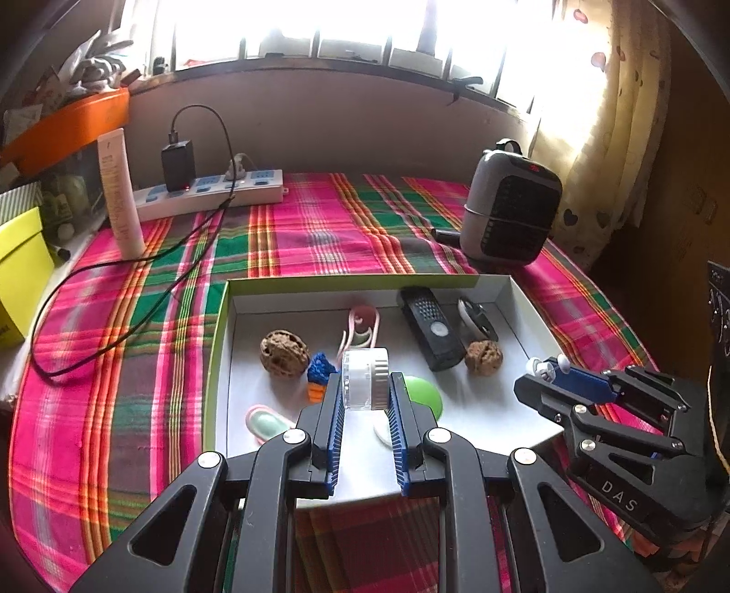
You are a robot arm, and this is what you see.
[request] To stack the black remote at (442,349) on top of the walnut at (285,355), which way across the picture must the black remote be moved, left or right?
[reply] left
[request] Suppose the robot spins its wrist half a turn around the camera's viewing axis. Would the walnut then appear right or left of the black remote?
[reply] right
